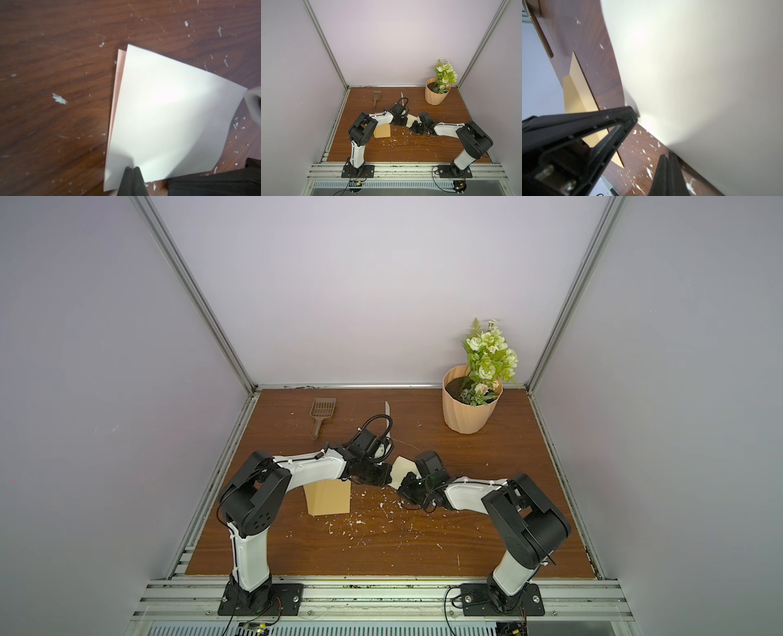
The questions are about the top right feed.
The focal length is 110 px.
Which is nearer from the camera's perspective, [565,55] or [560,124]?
[560,124]

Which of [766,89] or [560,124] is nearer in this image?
[766,89]

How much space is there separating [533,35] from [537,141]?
2.316ft

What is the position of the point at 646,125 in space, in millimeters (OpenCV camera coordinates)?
(-5, 26, 112)

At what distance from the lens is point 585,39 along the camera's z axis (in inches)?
5.82

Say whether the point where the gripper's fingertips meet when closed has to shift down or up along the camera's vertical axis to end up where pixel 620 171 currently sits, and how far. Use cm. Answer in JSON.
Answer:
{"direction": "down", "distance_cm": 10.3}

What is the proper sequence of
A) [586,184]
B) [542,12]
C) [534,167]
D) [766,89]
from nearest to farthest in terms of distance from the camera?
1. [766,89]
2. [534,167]
3. [586,184]
4. [542,12]

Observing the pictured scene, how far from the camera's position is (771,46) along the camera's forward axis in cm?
3.6

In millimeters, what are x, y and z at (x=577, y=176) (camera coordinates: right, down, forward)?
(-58, 57, 91)

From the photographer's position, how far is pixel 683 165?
9.3 centimetres

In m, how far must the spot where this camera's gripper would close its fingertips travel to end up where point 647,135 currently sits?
0.03

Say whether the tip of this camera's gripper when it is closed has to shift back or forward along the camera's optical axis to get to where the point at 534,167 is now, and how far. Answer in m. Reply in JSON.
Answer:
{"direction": "back", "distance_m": 0.021}

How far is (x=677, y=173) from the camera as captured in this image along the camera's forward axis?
7.2 centimetres

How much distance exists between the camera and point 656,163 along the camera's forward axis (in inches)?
5.01

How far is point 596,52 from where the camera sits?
5.30 inches

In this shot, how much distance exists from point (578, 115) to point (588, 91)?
137mm

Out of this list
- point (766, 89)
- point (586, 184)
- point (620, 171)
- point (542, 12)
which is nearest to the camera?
point (766, 89)

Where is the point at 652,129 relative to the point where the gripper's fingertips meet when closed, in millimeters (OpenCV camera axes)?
(-8, -23, 12)

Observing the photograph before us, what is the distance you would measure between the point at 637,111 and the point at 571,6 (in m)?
0.15

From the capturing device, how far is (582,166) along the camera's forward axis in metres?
0.10

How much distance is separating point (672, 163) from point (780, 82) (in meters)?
0.08

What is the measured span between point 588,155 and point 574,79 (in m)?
0.23

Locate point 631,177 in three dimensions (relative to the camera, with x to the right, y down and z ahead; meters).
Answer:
(-0.039, 0.140, 0.211)

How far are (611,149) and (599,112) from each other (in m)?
0.04

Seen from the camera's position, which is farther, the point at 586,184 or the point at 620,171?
the point at 620,171

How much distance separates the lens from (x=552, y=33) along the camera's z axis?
287 mm

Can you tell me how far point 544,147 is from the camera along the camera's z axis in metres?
0.08
